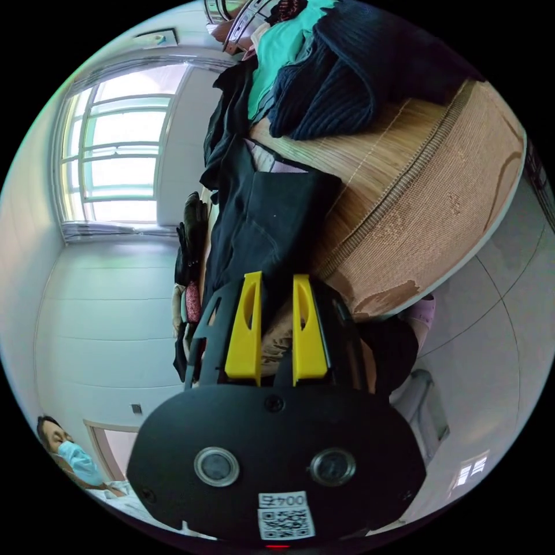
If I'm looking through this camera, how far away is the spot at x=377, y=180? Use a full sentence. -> The distance between the lens and the spot at x=377, y=180 is 9.9 centimeters.
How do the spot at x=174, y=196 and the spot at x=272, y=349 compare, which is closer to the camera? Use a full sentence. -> When the spot at x=174, y=196 and the spot at x=272, y=349 are compared by distance to the camera, the closer is the spot at x=272, y=349.
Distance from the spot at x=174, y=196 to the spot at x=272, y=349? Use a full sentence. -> The 3D distance between the spot at x=272, y=349 and the spot at x=174, y=196 comes to 273.6 centimeters.
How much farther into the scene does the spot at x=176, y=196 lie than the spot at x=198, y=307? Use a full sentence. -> Seen from the camera, the spot at x=176, y=196 lies further off than the spot at x=198, y=307 by about 80.6 centimeters.
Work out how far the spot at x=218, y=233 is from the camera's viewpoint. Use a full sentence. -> Seen from the camera, the spot at x=218, y=233 lies at a depth of 53.1 centimeters.
